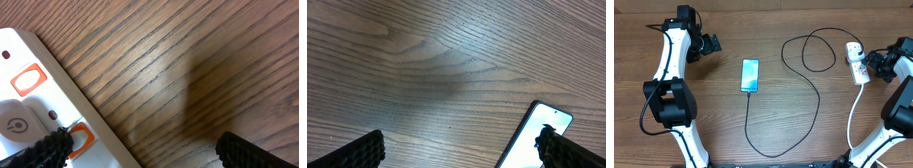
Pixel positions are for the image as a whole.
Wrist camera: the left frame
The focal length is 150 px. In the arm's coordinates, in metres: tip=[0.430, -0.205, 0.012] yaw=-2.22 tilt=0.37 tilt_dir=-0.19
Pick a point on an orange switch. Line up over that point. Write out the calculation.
Orange switch: at (80, 136)
Going straight down, the gripper lands at: (152, 127)
Error right in the image ≈ -0.045 m
Error up in the image ≈ -0.003 m
Image right, in the arm's axes = (cos(yaw), sin(yaw)) = (cos(-2.22), sin(-2.22)) = (-0.605, -0.797)
Image up, in the arm's axes = (-sin(yaw), cos(yaw)) = (0.797, -0.605)
Move = error right × image right + error up × image up = -0.045 × (-0.605, -0.797) + (-0.003) × (0.797, -0.605) = (0.025, 0.038) m
Target = tip + move = (0.430, -0.205) + (0.025, 0.038) = (0.455, -0.167) m
Length of the move = √(0.025² + 0.038²) = 0.045 m
Lined up already (within 0.02 m)? 0.045 ≥ 0.02, so no
